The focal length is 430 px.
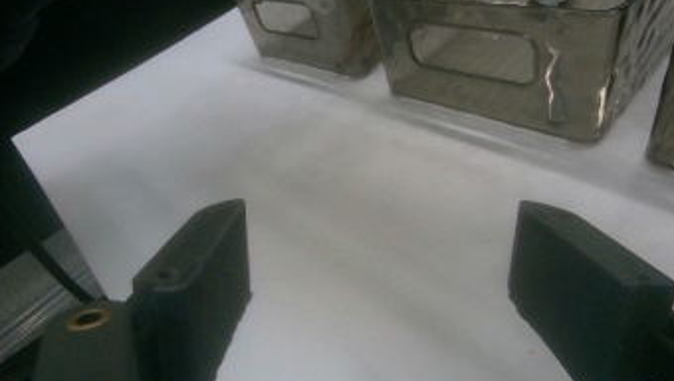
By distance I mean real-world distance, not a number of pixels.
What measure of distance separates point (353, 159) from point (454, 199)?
76 millimetres

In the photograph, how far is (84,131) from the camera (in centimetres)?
43.0

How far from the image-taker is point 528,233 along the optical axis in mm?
92

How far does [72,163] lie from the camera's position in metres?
0.390

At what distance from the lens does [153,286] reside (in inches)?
2.62

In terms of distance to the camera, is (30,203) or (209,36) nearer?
(209,36)

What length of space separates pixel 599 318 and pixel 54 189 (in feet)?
1.338

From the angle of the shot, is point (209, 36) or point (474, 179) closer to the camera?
point (474, 179)

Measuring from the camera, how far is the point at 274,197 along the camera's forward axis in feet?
0.917

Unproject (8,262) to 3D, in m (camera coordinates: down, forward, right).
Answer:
(0.214, 1.264, -0.966)

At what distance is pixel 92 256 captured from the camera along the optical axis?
28.7 centimetres

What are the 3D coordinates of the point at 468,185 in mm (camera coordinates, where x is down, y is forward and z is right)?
(-3, 240, 74)

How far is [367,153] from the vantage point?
285mm

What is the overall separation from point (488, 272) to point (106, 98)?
0.446 m

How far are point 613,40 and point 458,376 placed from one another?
0.164 m

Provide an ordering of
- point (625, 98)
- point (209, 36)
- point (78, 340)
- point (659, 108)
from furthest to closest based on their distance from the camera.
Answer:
1. point (209, 36)
2. point (625, 98)
3. point (659, 108)
4. point (78, 340)

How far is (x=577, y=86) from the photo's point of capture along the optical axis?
0.706 ft

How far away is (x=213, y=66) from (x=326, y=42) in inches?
6.31

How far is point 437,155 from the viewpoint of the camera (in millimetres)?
265

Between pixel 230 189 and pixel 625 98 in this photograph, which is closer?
pixel 625 98

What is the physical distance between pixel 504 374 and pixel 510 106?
0.500ft

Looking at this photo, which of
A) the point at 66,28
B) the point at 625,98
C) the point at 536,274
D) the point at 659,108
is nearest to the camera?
the point at 536,274

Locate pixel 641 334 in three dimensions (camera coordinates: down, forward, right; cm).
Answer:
(2.3, 6.7, 4.8)
